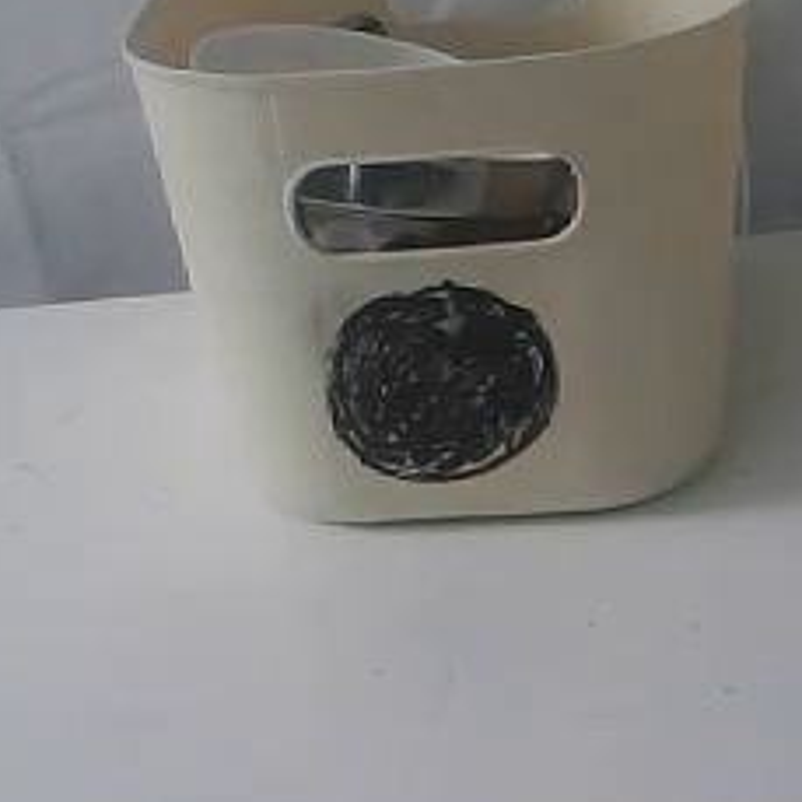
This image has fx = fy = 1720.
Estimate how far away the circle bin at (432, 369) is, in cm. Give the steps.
Physical span: about 15.8 cm
Edges: (172, 212), (738, 179)
Span in pixels = sqrt((738 - 172)^2 + (212 - 179)^2) = 567 px
Depth = focal length * physical span / span in pixels = 1720 * 15.8 / 567 = 47.9 cm
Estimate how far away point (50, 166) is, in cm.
76.0
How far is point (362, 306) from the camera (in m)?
0.482
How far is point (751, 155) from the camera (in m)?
0.761
